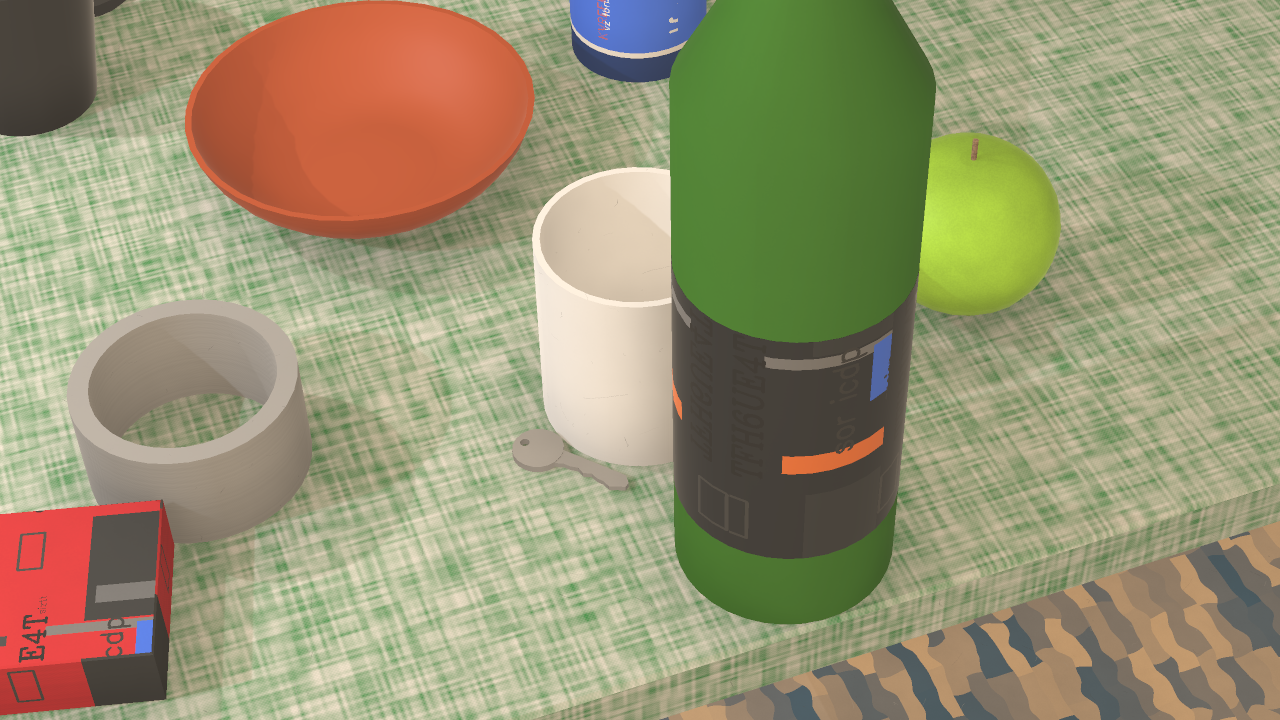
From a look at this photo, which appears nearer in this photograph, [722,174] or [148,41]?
[722,174]

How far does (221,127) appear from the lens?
1063 millimetres

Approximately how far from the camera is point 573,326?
89.3cm

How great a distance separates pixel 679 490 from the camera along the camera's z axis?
34.18 inches

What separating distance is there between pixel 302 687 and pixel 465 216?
0.897ft

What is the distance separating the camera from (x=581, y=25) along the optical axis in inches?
43.76

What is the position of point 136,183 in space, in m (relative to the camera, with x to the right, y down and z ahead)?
(-0.239, -0.084, 1.072)

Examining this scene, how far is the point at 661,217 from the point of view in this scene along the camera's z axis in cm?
94.6

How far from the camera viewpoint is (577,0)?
3.622 ft

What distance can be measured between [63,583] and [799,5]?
371 mm

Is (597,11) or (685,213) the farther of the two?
(597,11)

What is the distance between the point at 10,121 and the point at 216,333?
0.217 meters

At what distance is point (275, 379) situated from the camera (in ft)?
3.086

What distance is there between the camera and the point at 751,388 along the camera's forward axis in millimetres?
789

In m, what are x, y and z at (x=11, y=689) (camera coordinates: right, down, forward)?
(-0.235, 0.123, 0.844)

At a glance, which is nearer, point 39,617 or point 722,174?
point 722,174

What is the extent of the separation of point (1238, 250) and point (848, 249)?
0.349m
